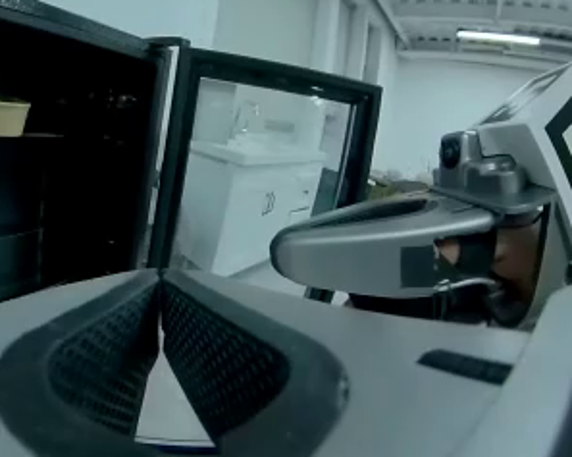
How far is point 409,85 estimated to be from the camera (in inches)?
184.61

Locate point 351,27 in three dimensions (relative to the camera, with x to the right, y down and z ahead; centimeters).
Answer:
(102.3, -239.1, 331.4)

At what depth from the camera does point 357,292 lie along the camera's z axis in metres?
0.145

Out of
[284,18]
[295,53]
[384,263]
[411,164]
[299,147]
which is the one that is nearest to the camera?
[384,263]

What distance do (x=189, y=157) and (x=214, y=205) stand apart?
0.106m

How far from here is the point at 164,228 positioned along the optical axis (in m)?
0.464

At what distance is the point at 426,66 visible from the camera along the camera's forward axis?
14.876ft

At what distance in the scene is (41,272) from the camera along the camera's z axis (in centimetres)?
59.4

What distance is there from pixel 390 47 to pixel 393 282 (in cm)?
514.9

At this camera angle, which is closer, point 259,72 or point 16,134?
point 16,134

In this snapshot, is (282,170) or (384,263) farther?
(282,170)

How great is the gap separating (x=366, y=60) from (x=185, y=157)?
14.288 ft

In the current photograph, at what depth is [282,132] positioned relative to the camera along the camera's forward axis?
1.697 ft

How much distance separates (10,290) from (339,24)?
383.6 centimetres

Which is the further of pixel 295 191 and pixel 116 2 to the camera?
pixel 116 2

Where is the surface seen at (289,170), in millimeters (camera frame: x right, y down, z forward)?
(10, -104, 554)

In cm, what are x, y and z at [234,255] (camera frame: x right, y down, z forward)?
(-9.8, 5.4, 58.9)

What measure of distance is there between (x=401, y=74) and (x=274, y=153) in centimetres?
515.7

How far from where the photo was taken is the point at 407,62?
459.8cm

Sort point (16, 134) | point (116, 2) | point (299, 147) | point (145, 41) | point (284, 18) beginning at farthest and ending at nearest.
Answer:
point (284, 18) > point (116, 2) > point (299, 147) > point (145, 41) > point (16, 134)

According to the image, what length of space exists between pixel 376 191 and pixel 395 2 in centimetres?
307.9

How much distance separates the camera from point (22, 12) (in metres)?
0.149

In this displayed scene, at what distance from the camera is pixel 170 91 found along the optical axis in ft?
1.324
